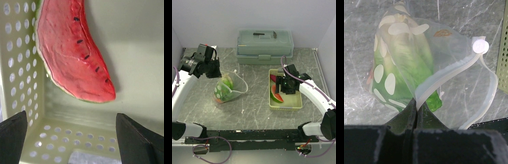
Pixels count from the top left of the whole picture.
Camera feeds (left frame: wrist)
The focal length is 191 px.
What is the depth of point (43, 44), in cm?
18.5
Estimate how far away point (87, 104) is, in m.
0.255
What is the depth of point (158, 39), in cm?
20.2
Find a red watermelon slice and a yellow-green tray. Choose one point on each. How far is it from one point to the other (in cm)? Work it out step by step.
Red watermelon slice: at (74, 45), depth ≈ 19.6 cm
Yellow-green tray: at (16, 54), depth ≈ 17.8 cm
Offset in the image plane ≈ 5.5 cm
Depth offset = 19.6 − 17.8 = 1.8 cm
Straight-line distance = √(offset in the image plane² + depth offset²) = √(5.5² + 1.8²) = 5.8 cm
